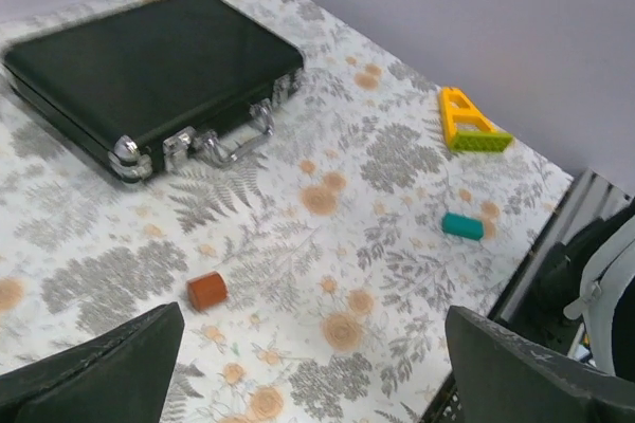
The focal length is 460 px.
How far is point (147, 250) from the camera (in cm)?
45.4
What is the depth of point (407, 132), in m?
0.668
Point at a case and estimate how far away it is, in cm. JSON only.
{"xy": [149, 78], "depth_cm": 49.9}
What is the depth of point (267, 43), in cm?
59.0
